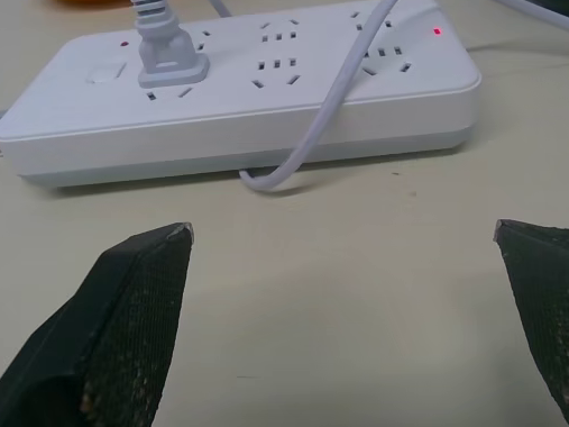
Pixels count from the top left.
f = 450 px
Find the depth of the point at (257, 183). Around 18.1 centimetres.
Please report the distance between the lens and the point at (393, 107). 17.0 centimetres from the camera.
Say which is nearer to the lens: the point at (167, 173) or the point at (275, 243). That would be the point at (275, 243).
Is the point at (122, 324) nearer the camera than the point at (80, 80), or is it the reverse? The point at (122, 324) is closer to the camera.
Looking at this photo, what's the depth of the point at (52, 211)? Approximately 19.8 centimetres.
